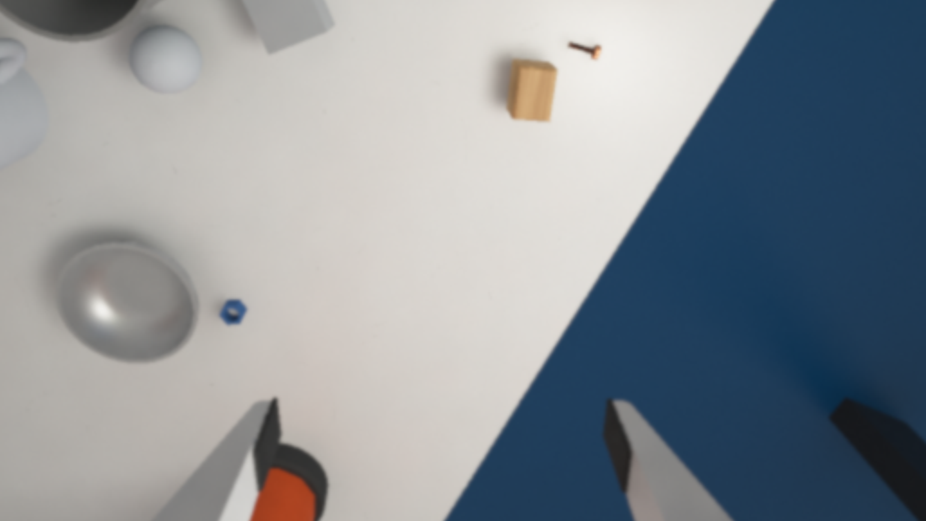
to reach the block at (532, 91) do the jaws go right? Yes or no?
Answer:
yes
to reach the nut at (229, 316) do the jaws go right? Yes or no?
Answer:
no
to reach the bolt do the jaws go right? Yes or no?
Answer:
yes
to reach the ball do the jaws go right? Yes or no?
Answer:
no
